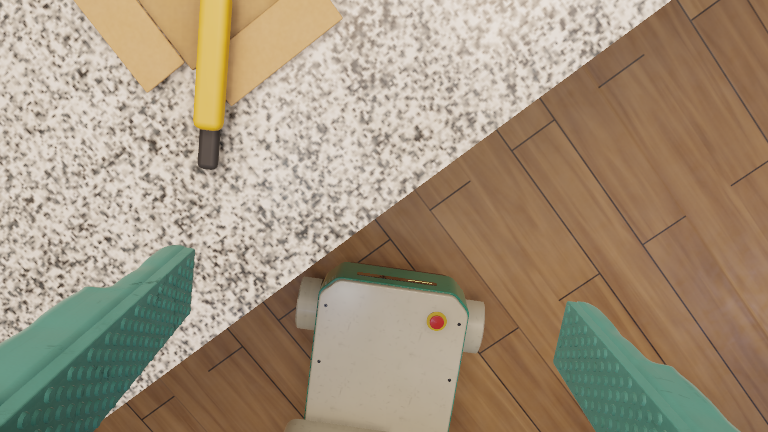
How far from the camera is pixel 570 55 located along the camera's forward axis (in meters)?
0.568

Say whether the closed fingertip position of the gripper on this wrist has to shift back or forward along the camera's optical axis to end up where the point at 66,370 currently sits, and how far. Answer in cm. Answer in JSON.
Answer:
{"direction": "back", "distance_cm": 8.8}

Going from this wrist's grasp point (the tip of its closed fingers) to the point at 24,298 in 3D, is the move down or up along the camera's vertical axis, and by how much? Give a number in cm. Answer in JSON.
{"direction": "down", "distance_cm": 5.9}

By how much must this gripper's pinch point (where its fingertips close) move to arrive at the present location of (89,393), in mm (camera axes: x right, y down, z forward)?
(-62, 7, -77)

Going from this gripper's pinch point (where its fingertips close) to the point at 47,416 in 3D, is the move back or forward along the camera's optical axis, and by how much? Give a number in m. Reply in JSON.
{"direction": "back", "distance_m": 0.094}

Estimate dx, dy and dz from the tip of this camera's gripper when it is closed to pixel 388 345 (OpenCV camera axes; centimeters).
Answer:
(1.3, 27.6, 119.6)

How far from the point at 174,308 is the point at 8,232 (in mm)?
559

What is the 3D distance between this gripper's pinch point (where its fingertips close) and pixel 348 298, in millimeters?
1190

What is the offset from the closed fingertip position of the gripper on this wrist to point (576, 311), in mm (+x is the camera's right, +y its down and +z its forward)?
(66, 0, -10)

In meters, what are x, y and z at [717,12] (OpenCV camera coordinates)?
(0.802, -0.489, 1.420)

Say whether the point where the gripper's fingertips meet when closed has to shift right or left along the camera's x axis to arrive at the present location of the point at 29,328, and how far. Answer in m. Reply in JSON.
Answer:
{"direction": "left", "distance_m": 0.076}

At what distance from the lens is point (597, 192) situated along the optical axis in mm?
1524

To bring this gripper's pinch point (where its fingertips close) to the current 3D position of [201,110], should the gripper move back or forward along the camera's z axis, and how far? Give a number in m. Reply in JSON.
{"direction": "forward", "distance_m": 0.359}

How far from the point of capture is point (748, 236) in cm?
153.1

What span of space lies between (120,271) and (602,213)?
1241 millimetres

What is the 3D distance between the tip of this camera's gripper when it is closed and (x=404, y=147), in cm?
40.1

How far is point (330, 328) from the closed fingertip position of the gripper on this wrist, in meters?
1.223

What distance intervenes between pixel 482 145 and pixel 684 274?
638mm

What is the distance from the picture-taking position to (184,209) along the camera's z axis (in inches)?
24.27

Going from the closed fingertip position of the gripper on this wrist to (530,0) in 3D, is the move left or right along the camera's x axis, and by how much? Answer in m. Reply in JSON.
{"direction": "right", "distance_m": 0.140}
